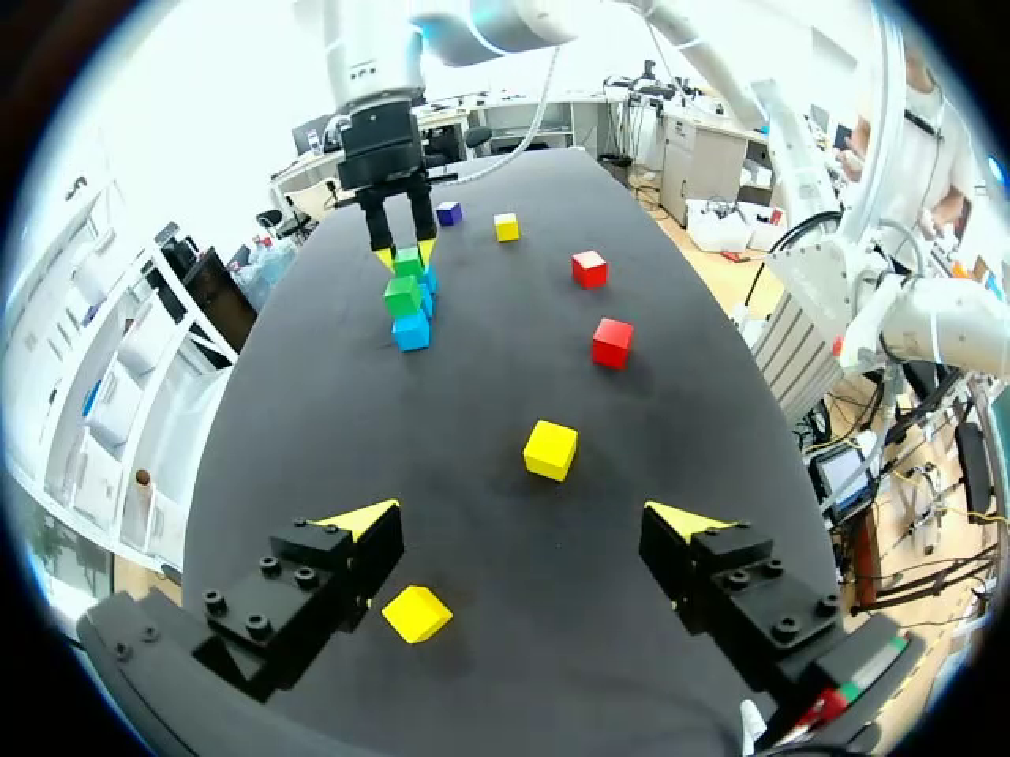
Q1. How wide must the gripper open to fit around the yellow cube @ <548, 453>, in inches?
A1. Looks like 1.3 inches.

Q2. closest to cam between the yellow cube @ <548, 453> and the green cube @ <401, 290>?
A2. The closer one is the yellow cube.

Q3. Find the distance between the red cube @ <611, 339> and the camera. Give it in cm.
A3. Somewhere near 28.0 centimeters.

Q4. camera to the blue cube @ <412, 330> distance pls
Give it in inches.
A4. 12.5 inches or so.

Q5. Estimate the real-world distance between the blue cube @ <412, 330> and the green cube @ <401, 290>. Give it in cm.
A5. 4.2 centimeters or so.

